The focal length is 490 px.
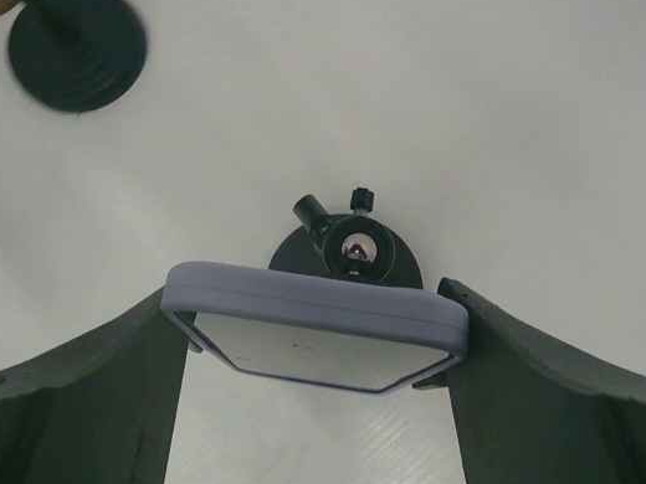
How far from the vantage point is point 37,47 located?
38.3 centimetres

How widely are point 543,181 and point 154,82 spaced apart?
1.041ft

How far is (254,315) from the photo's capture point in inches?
4.48

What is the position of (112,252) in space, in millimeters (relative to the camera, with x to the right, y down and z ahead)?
(-160, 8, 366)

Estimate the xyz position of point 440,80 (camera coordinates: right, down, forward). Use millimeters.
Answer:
(94, -130, 385)

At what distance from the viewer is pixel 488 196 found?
0.365 m

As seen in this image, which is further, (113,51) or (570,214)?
(113,51)

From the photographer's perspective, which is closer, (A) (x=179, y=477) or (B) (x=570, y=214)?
(A) (x=179, y=477)

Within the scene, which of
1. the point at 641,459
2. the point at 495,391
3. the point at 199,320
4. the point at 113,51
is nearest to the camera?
the point at 641,459

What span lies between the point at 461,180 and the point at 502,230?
4.8 centimetres

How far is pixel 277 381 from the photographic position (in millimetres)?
343

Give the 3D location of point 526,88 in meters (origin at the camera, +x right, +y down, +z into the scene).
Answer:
(0.161, -0.122, 0.381)

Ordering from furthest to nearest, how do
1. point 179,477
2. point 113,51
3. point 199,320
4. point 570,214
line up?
point 113,51, point 570,214, point 179,477, point 199,320

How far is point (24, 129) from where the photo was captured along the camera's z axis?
0.388 m

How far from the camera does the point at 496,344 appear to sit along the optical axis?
0.100 meters

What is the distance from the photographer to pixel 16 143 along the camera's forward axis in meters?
0.386

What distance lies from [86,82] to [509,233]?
34.9cm

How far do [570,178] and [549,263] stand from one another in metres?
0.069

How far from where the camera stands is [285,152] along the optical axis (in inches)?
14.85

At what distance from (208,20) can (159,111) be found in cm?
8.9

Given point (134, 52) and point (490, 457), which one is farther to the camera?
point (134, 52)

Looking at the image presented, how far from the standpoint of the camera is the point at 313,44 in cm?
39.5

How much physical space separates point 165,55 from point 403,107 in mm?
200
